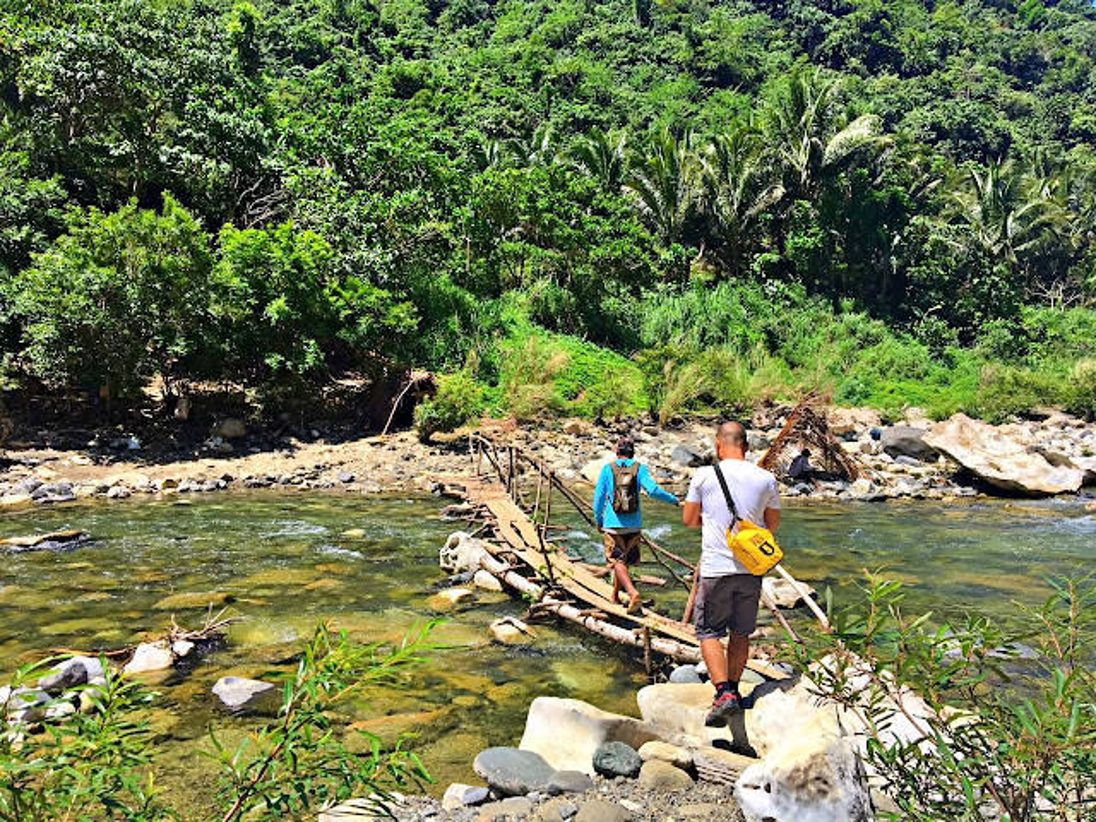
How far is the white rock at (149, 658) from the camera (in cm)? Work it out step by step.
Edge pixels: (124, 666), (175, 658)
Real span ≈ 37.0 cm
Apparent span = √((175 − 124)² + (666 − 658)²) = 52 px
Focal length ≈ 740 px
Distance = focal length × real span ÷ apparent span = 740 × 37.0 ÷ 52 = 526.5 cm
